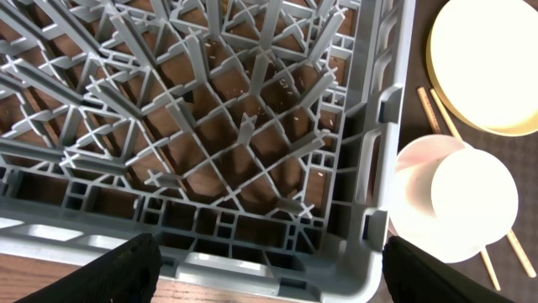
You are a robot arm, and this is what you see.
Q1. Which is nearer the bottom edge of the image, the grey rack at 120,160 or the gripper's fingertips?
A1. The gripper's fingertips

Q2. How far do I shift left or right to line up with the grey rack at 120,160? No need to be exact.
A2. 14cm left

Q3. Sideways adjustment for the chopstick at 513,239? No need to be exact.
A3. 28cm right

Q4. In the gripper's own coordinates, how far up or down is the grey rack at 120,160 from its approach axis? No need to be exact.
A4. 5cm down

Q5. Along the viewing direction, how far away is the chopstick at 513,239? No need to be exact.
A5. Approx. 31cm

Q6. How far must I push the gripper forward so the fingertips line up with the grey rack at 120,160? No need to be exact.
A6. Approx. 15cm

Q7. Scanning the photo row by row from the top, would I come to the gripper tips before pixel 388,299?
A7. Yes

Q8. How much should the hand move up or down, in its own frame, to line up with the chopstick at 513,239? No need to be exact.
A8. 16cm down

